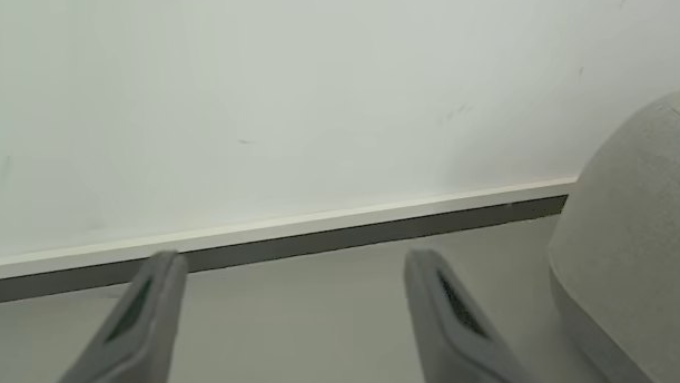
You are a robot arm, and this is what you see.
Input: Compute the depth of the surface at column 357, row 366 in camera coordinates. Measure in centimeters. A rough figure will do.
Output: 65
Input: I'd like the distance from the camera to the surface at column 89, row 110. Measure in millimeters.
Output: 586
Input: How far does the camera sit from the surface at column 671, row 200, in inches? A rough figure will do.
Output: 20
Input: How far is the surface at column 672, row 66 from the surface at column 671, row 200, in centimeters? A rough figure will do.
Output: 45
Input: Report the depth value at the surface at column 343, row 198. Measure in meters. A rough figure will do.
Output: 0.78
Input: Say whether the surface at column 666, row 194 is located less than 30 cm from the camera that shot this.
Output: No
